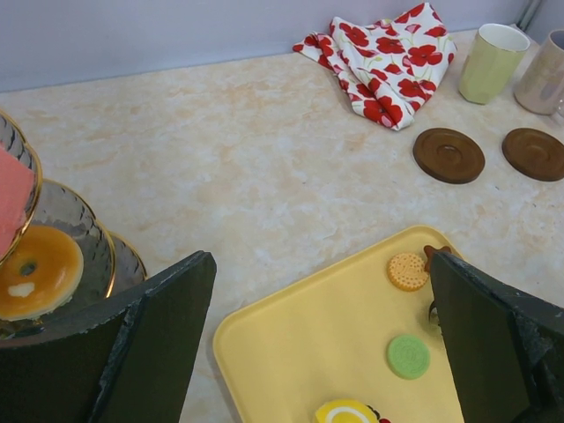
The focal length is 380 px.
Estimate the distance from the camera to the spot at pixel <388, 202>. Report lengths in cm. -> 51.1cm
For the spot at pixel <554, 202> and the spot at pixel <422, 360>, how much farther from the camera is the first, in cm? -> 13.8cm
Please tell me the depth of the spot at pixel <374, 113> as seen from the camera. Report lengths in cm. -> 59.8cm
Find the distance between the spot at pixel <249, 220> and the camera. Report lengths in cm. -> 48.9cm
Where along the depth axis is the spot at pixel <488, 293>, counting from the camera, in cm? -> 9.6cm
